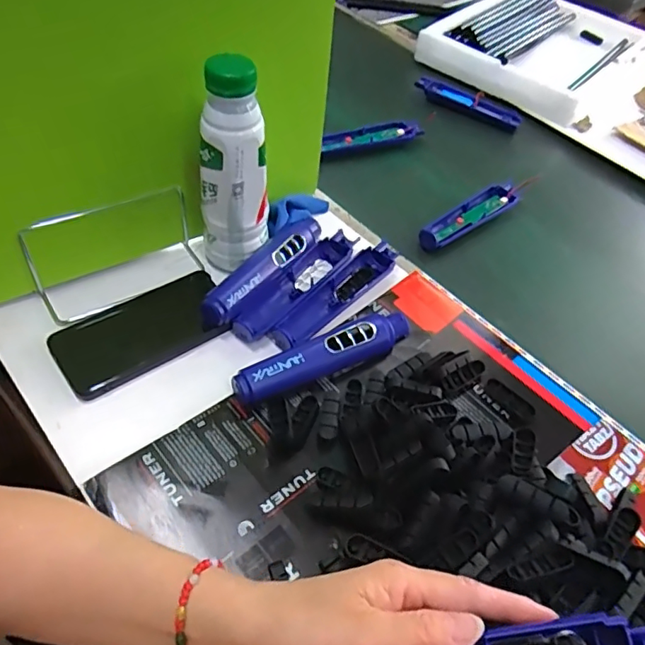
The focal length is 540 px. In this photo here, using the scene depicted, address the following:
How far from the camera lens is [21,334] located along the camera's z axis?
468 millimetres

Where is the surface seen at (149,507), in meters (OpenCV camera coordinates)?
(-0.124, 0.133, 0.385)

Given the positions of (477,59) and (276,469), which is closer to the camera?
(276,469)

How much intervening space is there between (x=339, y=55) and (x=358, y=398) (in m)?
0.851

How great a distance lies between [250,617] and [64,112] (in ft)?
1.153

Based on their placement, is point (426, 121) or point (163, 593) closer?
point (163, 593)

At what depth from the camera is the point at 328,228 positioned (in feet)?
2.047

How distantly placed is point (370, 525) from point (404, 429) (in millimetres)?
78

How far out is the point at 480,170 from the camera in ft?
2.702

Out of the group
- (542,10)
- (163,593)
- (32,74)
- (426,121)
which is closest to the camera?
(163,593)

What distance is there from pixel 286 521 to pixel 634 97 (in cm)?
90.6

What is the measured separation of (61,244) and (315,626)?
467 millimetres

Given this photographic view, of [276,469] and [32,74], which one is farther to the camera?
[276,469]

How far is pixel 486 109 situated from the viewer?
82.9cm

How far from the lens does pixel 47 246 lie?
55.2 cm

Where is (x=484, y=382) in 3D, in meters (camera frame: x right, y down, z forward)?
(0.148, 0.055, 0.488)

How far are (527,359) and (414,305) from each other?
4.66 inches

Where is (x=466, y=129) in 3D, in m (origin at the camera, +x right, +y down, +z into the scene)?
(0.226, -0.303, 0.841)

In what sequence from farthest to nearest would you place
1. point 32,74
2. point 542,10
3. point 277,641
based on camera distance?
point 542,10 > point 32,74 > point 277,641

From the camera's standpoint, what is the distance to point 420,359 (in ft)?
1.611

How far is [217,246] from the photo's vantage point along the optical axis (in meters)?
0.533

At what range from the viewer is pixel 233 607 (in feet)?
0.898

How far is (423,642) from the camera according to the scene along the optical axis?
0.828ft
